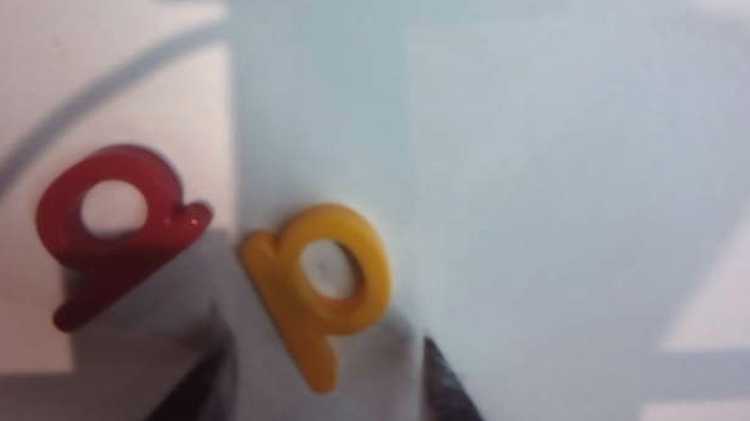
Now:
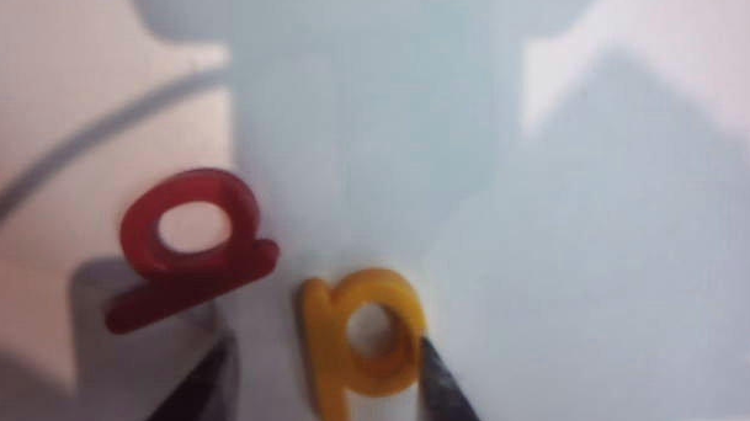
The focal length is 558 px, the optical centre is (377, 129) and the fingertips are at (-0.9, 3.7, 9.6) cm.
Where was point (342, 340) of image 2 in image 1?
[298, 285]
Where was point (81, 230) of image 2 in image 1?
[14, 234]
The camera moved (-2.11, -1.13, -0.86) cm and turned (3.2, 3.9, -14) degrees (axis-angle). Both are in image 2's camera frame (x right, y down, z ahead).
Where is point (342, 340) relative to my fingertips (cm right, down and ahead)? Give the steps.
Same point in image 1: (298, 285)
Lens distortion: small
Without the rotation = (298, 285) rotated by (-3.2, -3.9, 14) degrees = (217, 292)
Disparity in x = 217 − 342 = -125 px
Pixels from centre = 217 − 377 = -160 px
Depth = (focal length × move right − pixels from centre × move ahead) / disparity = (558 × (-2.11) − (-160) × (-0.86)) / (-125) = (-1177.38 − 137.6) / (-125) = -1314.98 / (-125) = 10.5 cm
Right of the camera = (x − centre x) × depth / focal length = (342 − 377) × 10.5 / 558 = -0.7 cm
Down from the camera = (y − centre y) × depth / focal length = (340 − 129) × 10.5 / 558 = 4.0 cm
From the fingertips = (right, down, depth) − fingertips = (-0.7, 4.0, 10.5) − (-0.9, 3.7, 9.6) = (0.2, 0.3, 0.9) cm
Between the fingers? maybe
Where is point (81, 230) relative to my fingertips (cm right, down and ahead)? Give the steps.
Same point in image 1: (14, 234)
Lens distortion: small
Without the rotation = (14, 234) rotated by (-3.2, -3.9, 14) degrees = (-65, 171)
Disparity in x = -65 − 81 = -146 px
Pixels from centre = -65 − 377 = -442 px
Depth = (focal length × move right − pixels from centre × move ahead) / disparity = (558 × (-2.11) − (-442) × (-0.86)) / (-146) = (-1177.38 − 380.12) / (-146) = -1557.5 / (-146) = 10.7 cm
Right of the camera = (x − centre x) × depth / focal length = (81 − 377) × 10.7 / 558 = -5.7 cm
Down from the camera = (y − centre y) × depth / focal length = (230 − 129) × 10.7 / 558 = 1.9 cm
From the fingertips = (right, down, depth) − fingertips = (-5.7, 1.9, 10.7) − (-0.9, 3.7, 9.6) = (-4.8, -1.8, 1.1) cm
Between the fingers? no
